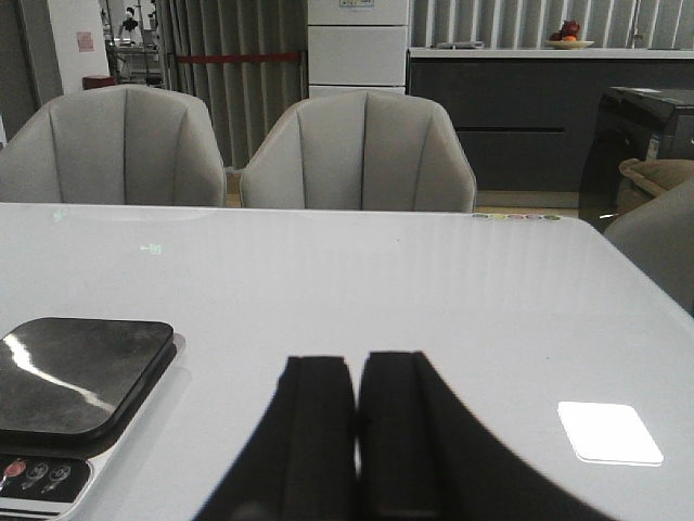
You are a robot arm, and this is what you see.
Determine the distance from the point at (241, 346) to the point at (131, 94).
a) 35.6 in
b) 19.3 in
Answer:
a
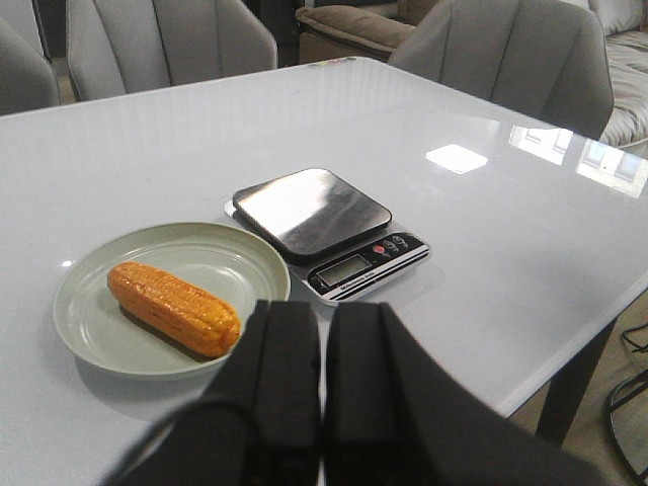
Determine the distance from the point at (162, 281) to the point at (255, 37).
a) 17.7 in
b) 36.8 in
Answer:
b
